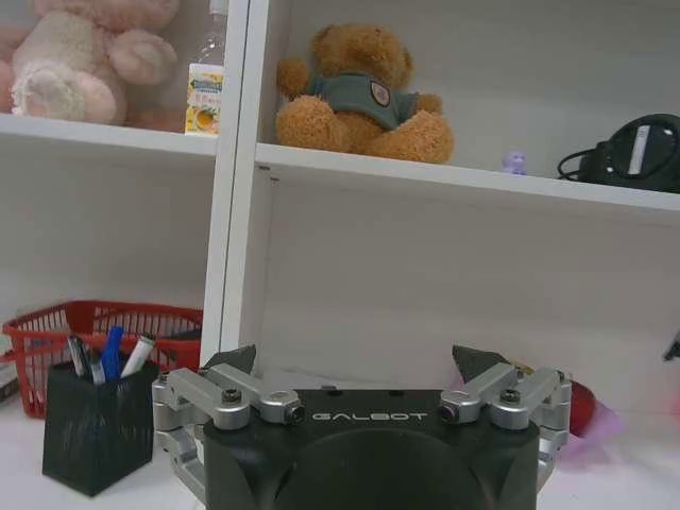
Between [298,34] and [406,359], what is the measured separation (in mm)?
547

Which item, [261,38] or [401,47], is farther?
[401,47]

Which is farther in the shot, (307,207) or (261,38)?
(307,207)

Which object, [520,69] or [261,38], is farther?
[520,69]

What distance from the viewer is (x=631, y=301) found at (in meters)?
0.714

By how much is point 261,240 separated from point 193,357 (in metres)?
0.172

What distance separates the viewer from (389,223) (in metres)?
0.674

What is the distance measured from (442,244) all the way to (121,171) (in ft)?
1.700

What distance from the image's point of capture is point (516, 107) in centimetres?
66.9

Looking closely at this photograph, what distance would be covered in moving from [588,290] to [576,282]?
2.6 cm

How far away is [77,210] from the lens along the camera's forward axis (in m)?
0.636

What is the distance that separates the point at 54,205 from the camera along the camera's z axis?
0.633 m

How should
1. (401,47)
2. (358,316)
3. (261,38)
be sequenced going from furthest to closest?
(358,316) > (401,47) > (261,38)

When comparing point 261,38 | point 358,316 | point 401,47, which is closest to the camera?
point 261,38

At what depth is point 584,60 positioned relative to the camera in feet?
2.194

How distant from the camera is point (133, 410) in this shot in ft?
1.376

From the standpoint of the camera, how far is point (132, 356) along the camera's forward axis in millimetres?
429

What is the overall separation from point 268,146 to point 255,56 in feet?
0.288

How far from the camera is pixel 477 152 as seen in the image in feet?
2.203

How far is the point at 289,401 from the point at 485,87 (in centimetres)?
67.7

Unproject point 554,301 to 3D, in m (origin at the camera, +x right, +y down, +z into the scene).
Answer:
(0.373, 0.073, 0.705)

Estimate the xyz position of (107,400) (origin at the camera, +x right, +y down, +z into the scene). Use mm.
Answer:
(-214, 133, 389)

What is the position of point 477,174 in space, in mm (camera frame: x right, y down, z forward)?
(148, -87, 432)
